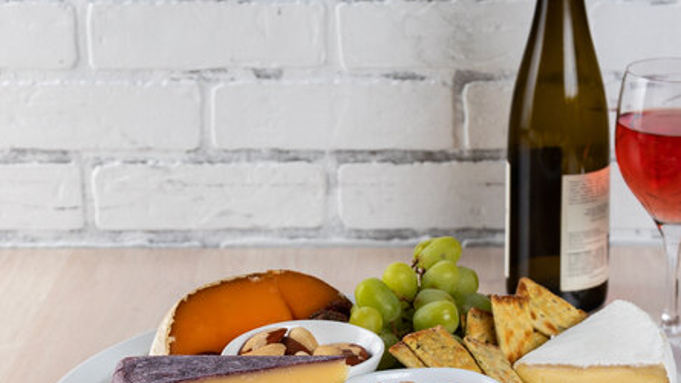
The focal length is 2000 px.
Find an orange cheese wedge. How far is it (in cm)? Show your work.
Pixel: (239, 310)
Edge pixels: (155, 336), (326, 282)
Apparent size = sqrt((326 - 155)^2 + (336 - 282)^2) = 179 px
Real size: about 11.9 cm
Depth = focal length * real size / apparent size = 2000 * 11.9 / 179 = 133.0 cm
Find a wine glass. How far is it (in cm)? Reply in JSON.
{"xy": [677, 163], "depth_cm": 141.6}
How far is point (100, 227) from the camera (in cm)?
180.5
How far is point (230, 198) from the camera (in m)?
1.788
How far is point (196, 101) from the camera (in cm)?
174.3
